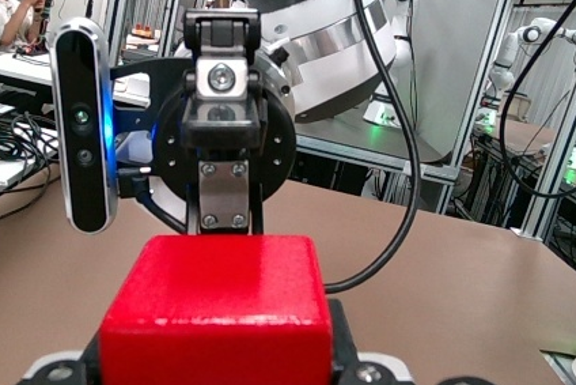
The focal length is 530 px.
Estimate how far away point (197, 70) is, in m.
0.24
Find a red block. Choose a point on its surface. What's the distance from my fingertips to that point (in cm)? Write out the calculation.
Where the fingertips would meet: at (227, 326), depth ≈ 16.4 cm
Red block: at (216, 331), depth ≈ 11.5 cm
Ahead = object depth − fingertip depth = 11.5 − 16.4 = -4.9 cm
Right of the fingertips ≈ 0.1 cm
Down from the fingertips ≈ -1.8 cm
Distance = √(ahead² + right² + down²) = √((-4.9)² + 0.1² + (-1.8)²) = 5.2 cm
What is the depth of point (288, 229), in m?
1.09
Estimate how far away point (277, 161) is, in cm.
30.5
